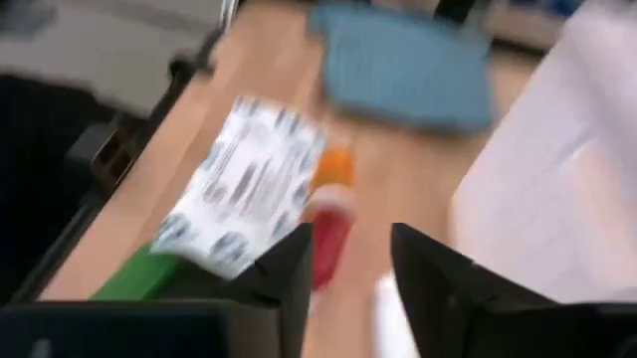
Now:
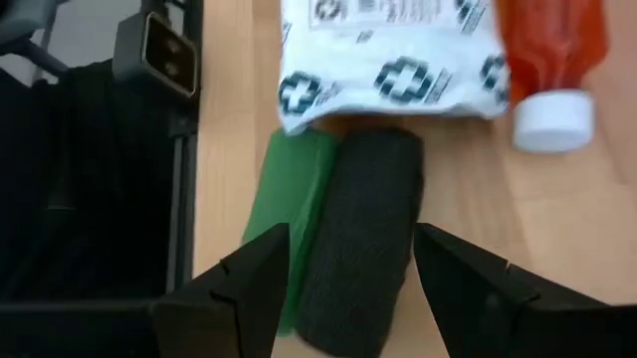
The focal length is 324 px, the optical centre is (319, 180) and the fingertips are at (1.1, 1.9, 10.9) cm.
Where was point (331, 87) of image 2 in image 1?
[188, 237]
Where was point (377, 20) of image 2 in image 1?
[235, 210]
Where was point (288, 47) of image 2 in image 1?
[184, 198]
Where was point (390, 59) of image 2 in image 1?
[229, 231]
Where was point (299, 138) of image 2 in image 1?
[154, 259]
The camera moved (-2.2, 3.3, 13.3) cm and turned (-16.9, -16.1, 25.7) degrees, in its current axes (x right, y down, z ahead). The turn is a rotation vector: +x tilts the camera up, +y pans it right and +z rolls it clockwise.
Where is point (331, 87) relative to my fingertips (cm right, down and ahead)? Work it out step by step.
Match in image 1: (188, 237)
Lens distortion: small
With the camera's turn undone = (188, 237) rotated by (16.9, 16.1, -25.7) degrees = (299, 170)
Parallax in y = 170 - 87 = 83 px
Pixels from centre = 170 - 180 = -10 px
Depth = (focal length * move down - pixels from centre * move ahead) / parallax = (324 * 3.3 - (-10) * 13.3) / 83 = (1069.2 - (-133)) / 83 = 1202.2 / 83 = 14.5 cm
Right of the camera = (x - centre x) * depth / focal length = (331 - 319) * 14.5 / 324 = 0.5 cm
Down from the camera = (y - centre y) * depth / focal length = (87 - 180) * 14.5 / 324 = -4.2 cm
Offset = (right, down, depth) - fingertips = (0.5, -4.2, 14.5) - (1.1, 1.9, 10.9) = (-0.6, -6.1, 3.6) cm
Between the fingers? no
